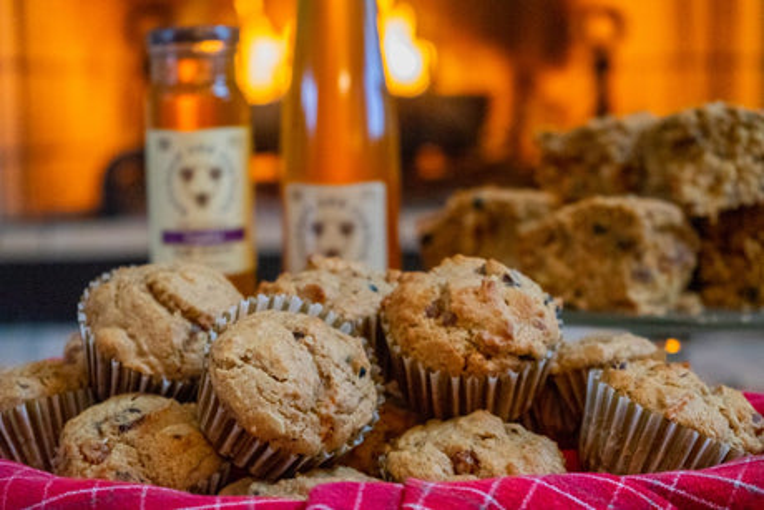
### Do you know how wide the paper muffin liner located at (249, 442) is?
Roughly 2.6 inches.

### How far is the bottle cap located at (193, 35) away from the muffin located at (470, 451)?
Roughly 11.4 inches.

### Judging by the image, how wide do you think the tall glass honey bottle located at (200, 153) is?
Roughly 2.0 inches.

### how long is the bottle cap
Roughly 1.8 inches.

### Need to know the nearer one: the muffin located at (470, 451) or the tall glass honey bottle located at (200, 153).
The muffin.

